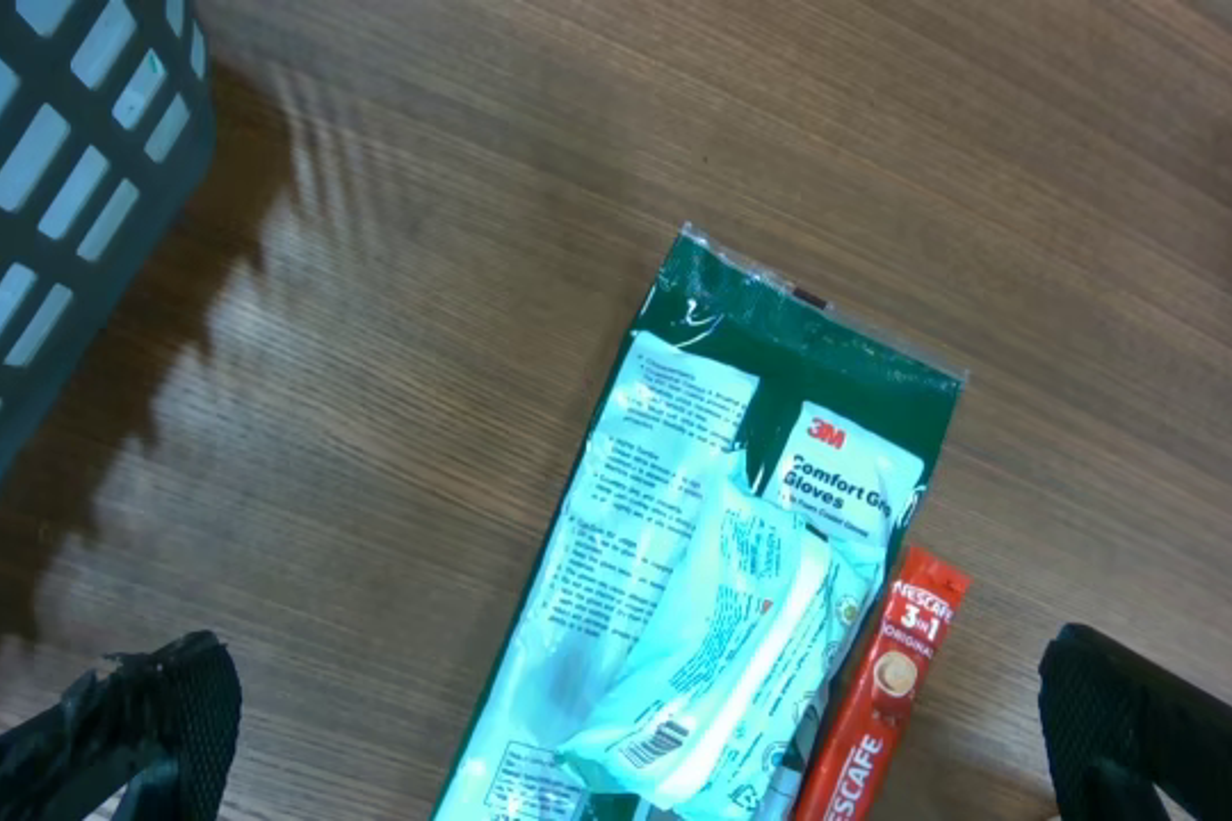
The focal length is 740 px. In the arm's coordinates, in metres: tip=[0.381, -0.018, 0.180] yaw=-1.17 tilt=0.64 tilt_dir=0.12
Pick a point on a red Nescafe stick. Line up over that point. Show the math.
Red Nescafe stick: at (845, 774)
Where the gripper would land: (556, 578)
Offset right in the image ≈ 0.112 m
Offset up in the image ≈ -0.076 m
Image right, in the arm's axes = (cos(yaw), sin(yaw)) = (cos(-1.17), sin(-1.17)) = (0.390, -0.921)
Image up, in the arm's axes = (-sin(yaw), cos(yaw)) = (0.921, 0.390)
Move = offset right × image right + offset up × image up = 0.112 × (0.390, -0.921) + (-0.076) × (0.921, 0.390) = (-0.026, -0.133) m
New position = tip + move = (0.381, -0.018) + (-0.026, -0.133) = (0.355, -0.151) m
Length of the move = √((-0.026)² + (-0.133)²) = 0.136 m
Lined up already (within 0.02 m)? 0.136 ≥ 0.02, so no
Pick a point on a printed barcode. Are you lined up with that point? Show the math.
Printed barcode: at (642, 753)
Where the gripper would land: (556, 578)
Offset right in the image ≈ 0.028 m
Offset up in the image ≈ -0.055 m
Image right, in the arm's axes = (cos(yaw), sin(yaw)) = (cos(-1.17), sin(-1.17)) = (0.390, -0.921)
Image up, in the arm's axes = (-sin(yaw), cos(yaw)) = (0.921, 0.390)
Move = offset right × image right + offset up × image up = 0.028 × (0.390, -0.921) + (-0.055) × (0.921, 0.390) = (-0.040, -0.047) m
New position = tip + move = (0.381, -0.018) + (-0.040, -0.047) = (0.341, -0.065) m
Length of the move = √((-0.040)² + (-0.047)²) = 0.062 m
Lined up (within 0.02 m)? 0.062 ≥ 0.02, so no
